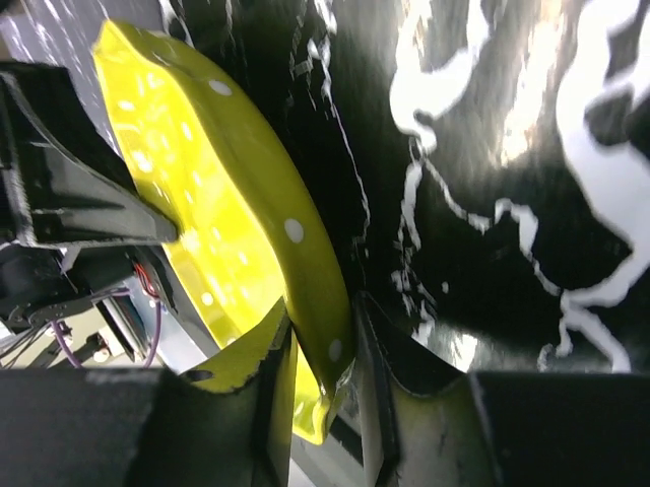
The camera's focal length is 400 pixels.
Operator: Which sits further from the lens, the spot at pixel <599, 150> or the spot at pixel <87, 45>?
A) the spot at pixel <599, 150> B) the spot at pixel <87, 45>
Robot: B
Operator: What distance separates the spot at pixel <444, 29> from the camera?
A) 22.7 cm B) 5.1 cm C) 13.8 cm D) 8.4 cm
Robot: D
Operator: Could you estimate how far the spot at pixel <585, 150> is from the camera?
A) 23.6 cm B) 13.2 cm C) 7.3 cm
Robot: C
Operator: Which is more close to camera, the spot at pixel <464, 197> or the spot at pixel <127, 17>?
A) the spot at pixel <127, 17> B) the spot at pixel <464, 197>
Robot: B
